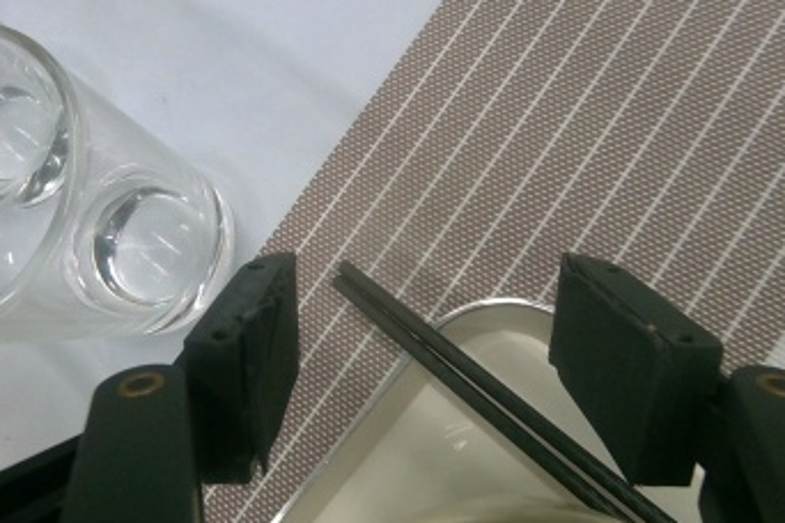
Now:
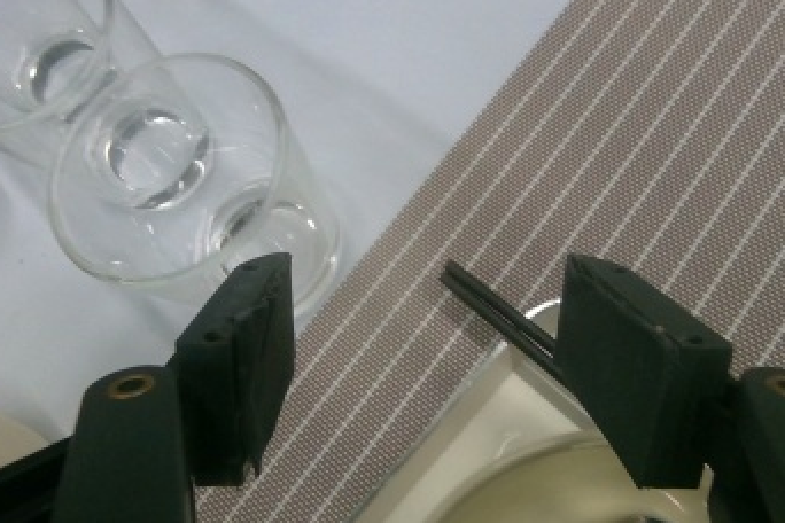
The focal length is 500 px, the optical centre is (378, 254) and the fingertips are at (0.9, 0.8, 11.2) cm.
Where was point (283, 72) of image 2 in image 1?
[162, 26]
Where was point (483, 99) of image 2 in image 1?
[396, 51]
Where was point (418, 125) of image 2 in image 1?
[320, 85]
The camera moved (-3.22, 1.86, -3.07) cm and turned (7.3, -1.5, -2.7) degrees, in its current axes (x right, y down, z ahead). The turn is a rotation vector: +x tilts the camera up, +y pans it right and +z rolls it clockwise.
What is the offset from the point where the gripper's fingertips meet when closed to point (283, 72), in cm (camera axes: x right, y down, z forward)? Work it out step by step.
Same point in image 1: (162, 26)
Lens distortion: small
With the camera's turn undone = (162, 26) rotated by (-7.3, 1.5, 2.7) degrees = (196, 92)
Shift in x = 196 - 283 = -87 px
Pixels from centre = 196 - 378 = -182 px
Depth = (focal length * move right - pixels from centre * move ahead) / shift = (500 * (-3.22) - (-182) * (-3.07)) / (-87) = (-1610 - 558.74) / (-87) = -2168.74 / (-87) = 24.9 cm
Right of the camera = (x - centre x) * depth / focal length = (283 - 378) * 24.9 / 500 = -4.7 cm
Down from the camera = (y - centre y) * depth / focal length = (72 - 254) * 24.9 / 500 = -9.1 cm
Offset = (right, down, depth) - fingertips = (-4.7, -9.1, 24.9) - (0.9, 0.8, 11.2) = (-5.6, -9.9, 13.7) cm
If I closed now, would that point be between the fingertips? no
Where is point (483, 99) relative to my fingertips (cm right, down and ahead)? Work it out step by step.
Same point in image 1: (396, 51)
Lens distortion: small
With the camera's turn undone = (396, 51) rotated by (-7.3, 1.5, 2.7) degrees = (416, 123)
Shift in x = 416 - 483 = -67 px
Pixels from centre = 416 - 378 = 38 px
Depth = (focal length * move right - pixels from centre * move ahead) / shift = (500 * (-3.22) - 38 * (-3.07)) / (-67) = (-1610 - (-116.66)) / (-67) = -1493.34 / (-67) = 22.3 cm
Right of the camera = (x - centre x) * depth / focal length = (483 - 378) * 22.3 / 500 = 4.7 cm
Down from the camera = (y - centre y) * depth / focal length = (99 - 254) * 22.3 / 500 = -6.9 cm
Offset = (right, down, depth) - fingertips = (4.7, -6.9, 22.3) - (0.9, 0.8, 11.2) = (3.8, -7.7, 11.1) cm
If I closed now, would that point be between the fingertips? no
